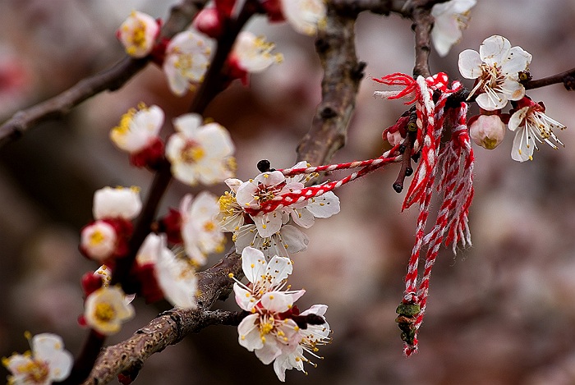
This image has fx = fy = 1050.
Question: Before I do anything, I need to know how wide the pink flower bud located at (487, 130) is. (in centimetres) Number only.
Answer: 1.2

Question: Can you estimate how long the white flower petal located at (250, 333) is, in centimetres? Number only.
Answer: 1.1

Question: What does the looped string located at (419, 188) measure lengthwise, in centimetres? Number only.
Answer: 9.6

